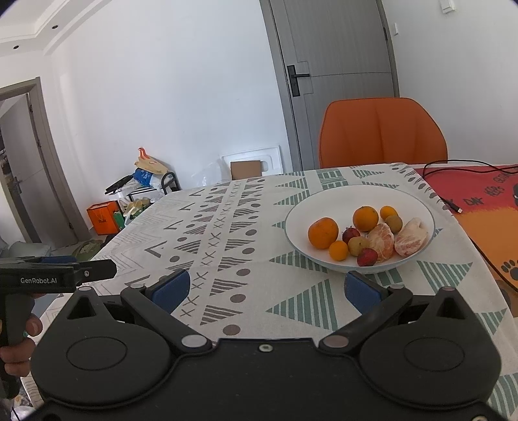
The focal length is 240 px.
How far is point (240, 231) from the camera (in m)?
0.405
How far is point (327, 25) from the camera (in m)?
1.268
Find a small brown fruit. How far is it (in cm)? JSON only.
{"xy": [392, 221], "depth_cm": 29.8}
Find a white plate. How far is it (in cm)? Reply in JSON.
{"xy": [337, 203], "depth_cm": 38.0}
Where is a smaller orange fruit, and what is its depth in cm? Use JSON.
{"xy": [339, 250], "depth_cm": 27.9}
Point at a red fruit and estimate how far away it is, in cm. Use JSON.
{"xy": [367, 257], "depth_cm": 25.1}
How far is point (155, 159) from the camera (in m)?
1.936
